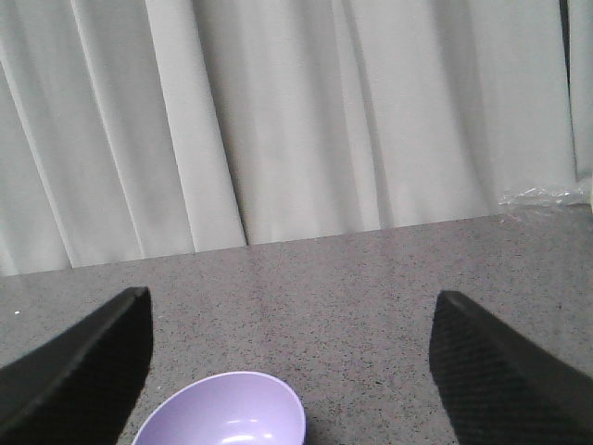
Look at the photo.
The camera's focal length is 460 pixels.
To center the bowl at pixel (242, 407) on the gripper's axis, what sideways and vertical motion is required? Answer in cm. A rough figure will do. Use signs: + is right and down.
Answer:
[-4, 24]
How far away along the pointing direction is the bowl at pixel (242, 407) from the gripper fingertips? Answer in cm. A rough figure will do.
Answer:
21
